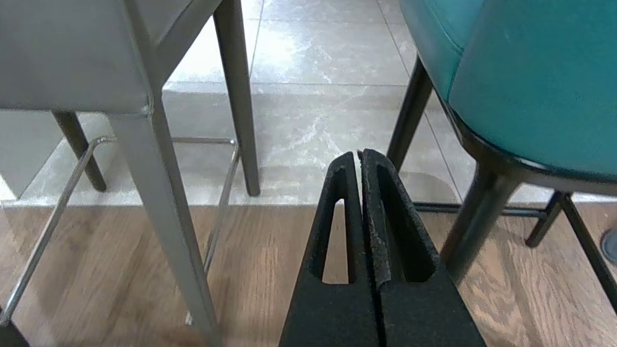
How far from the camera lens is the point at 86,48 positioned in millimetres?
313

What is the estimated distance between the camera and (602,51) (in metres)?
0.221

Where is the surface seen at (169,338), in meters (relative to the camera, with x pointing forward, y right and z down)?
(0.734, -0.252, 0.300)

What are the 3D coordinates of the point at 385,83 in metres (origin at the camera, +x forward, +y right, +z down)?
(1.396, 0.274, -0.315)

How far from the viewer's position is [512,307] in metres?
0.775

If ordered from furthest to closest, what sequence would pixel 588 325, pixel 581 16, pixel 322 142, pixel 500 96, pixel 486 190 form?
pixel 322 142 → pixel 588 325 → pixel 486 190 → pixel 500 96 → pixel 581 16

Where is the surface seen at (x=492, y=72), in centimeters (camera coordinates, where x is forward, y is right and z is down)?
(27.2, 12.9, -7.1)

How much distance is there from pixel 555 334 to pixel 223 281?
66.2cm

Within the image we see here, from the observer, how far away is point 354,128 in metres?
1.198

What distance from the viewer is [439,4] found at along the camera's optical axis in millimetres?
373

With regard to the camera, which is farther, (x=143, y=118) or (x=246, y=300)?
(x=246, y=300)

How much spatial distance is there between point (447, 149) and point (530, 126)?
2.939ft

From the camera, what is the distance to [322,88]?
1.368 meters

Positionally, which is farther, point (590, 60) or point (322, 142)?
point (322, 142)

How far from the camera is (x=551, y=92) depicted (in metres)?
0.250

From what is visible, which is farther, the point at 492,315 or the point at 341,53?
the point at 341,53

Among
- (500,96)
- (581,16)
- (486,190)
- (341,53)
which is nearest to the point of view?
(581,16)

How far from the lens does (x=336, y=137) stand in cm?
116.7

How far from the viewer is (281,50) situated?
1.579 metres

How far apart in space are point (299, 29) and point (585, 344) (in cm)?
148.7

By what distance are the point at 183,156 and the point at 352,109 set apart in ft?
1.745

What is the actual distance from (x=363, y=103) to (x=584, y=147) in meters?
1.053

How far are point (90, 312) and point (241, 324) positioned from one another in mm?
288
